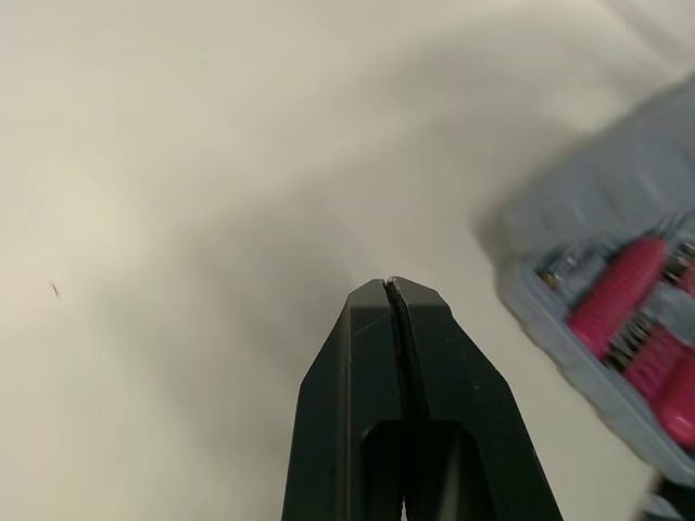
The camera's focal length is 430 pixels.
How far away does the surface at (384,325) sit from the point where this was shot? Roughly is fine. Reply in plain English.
It's about 7 centimetres away.
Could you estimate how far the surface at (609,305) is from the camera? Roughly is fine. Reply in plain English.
Maybe 20 centimetres.
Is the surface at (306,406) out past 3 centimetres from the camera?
Yes.
